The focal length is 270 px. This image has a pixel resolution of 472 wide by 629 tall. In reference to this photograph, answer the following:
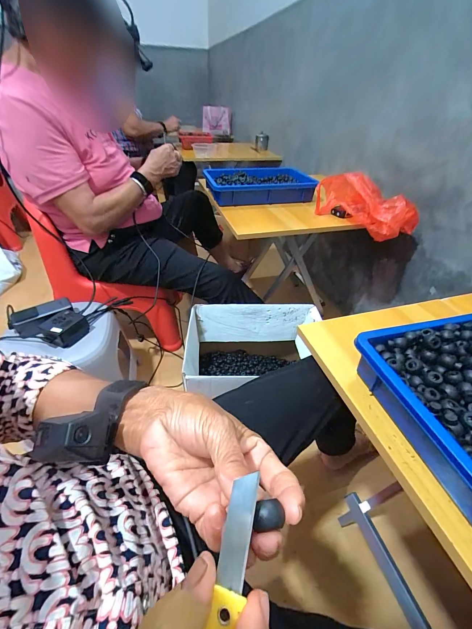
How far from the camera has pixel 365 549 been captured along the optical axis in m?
0.60

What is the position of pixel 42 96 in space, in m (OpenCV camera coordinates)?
(-0.458, -0.515, 0.639)

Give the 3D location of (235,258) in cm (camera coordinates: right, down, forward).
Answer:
(-0.3, -33.0, 158.0)

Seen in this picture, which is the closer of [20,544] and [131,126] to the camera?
[20,544]

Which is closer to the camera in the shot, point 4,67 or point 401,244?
point 4,67

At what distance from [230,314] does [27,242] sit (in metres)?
1.65

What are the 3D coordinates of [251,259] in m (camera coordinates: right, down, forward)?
(0.091, -0.318, 1.564)

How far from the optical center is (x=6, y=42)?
62.8 cm

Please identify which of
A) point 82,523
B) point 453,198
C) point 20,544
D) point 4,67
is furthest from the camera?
point 453,198

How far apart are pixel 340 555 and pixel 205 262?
0.82 meters

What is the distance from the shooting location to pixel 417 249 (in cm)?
92.5

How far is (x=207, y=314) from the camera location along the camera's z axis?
2.763ft

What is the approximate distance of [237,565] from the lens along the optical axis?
12.1 cm

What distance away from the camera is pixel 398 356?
0.33m

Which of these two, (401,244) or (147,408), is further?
(401,244)

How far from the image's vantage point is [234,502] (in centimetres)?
13.0

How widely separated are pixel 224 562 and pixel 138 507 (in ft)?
0.69

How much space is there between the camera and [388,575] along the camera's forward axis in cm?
54.6

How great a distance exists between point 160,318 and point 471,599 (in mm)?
1055

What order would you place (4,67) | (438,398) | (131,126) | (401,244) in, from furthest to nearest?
(131,126), (401,244), (4,67), (438,398)

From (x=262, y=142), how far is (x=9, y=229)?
1.66 meters

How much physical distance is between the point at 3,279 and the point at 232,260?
1156 millimetres

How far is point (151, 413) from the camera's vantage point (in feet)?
0.70
